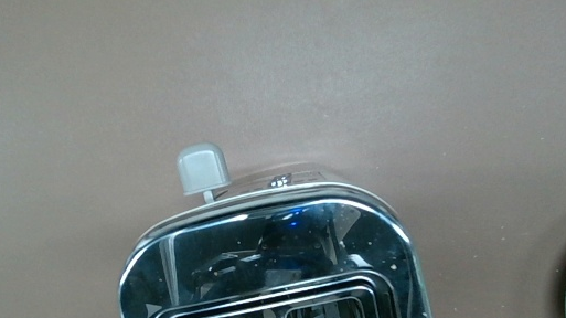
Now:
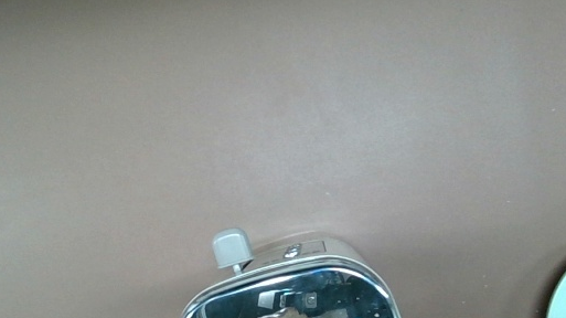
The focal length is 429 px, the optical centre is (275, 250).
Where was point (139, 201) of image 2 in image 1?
[91, 113]
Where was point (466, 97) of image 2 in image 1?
[508, 0]
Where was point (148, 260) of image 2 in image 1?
[102, 188]
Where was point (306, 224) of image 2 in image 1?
[297, 153]
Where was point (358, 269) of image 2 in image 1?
[370, 203]
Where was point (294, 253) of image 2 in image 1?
[282, 182]
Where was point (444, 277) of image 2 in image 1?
[456, 226]
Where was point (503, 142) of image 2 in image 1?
[546, 63]
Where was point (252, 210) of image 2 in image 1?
[231, 132]
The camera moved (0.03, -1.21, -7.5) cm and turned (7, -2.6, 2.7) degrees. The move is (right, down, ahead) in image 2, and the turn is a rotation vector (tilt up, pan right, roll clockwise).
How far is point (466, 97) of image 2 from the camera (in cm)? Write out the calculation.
Same point in image 1: (508, 0)
Lens distortion: small
Without the rotation = (508, 0) rotated by (-7, 2.6, -2.7) degrees = (508, 50)
Disparity in y = 50 − 97 = -47 px
Pixels from centre = 50 − 250 = -200 px
Depth = (focal length × move down − pixels from centre × move ahead) ÷ disparity = (429 × (-1.21) − (-200) × (-7.5)) ÷ (-47) = (-519.09 − 1500) ÷ (-47) = -2019.09 ÷ (-47) = 43.0 cm
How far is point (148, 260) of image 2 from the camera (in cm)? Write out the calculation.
Same point in image 1: (102, 188)
Lens distortion: small
Without the rotation = (102, 188) rotated by (-7, 2.6, -2.7) degrees = (124, 249)
Disparity in x = 124 − 148 = -24 px
Pixels from centre = 124 − 275 = -151 px
Depth = (focal length × move right − pixels from centre × move ahead) ÷ disparity = (429 × 0.03 − (-151) × (-7.5)) ÷ (-24) = (12.87 − 1132.5) ÷ (-24) = -1119.63 ÷ (-24) = 46.7 cm
